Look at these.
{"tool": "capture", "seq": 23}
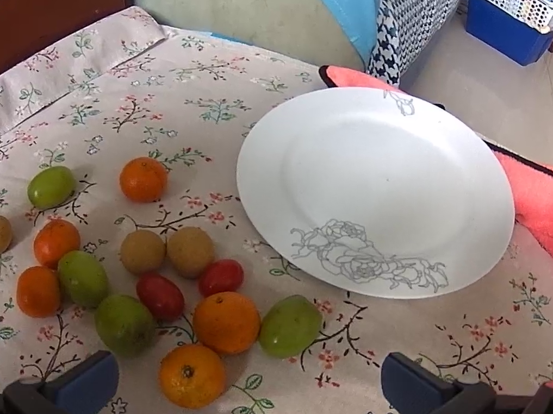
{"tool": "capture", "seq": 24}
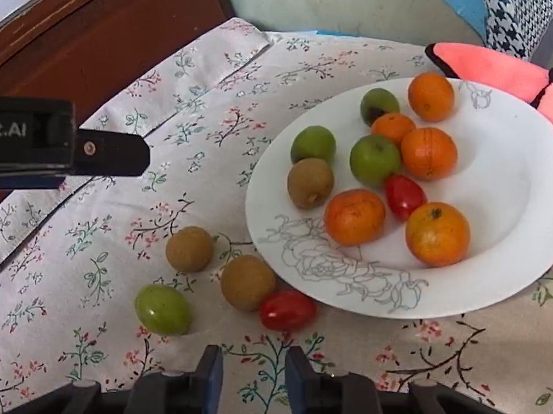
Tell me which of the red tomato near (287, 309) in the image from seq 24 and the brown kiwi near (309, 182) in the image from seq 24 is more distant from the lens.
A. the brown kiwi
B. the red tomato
A

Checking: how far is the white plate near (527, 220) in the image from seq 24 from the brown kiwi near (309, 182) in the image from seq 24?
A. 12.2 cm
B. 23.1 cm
A

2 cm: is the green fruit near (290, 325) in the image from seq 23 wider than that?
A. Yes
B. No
A

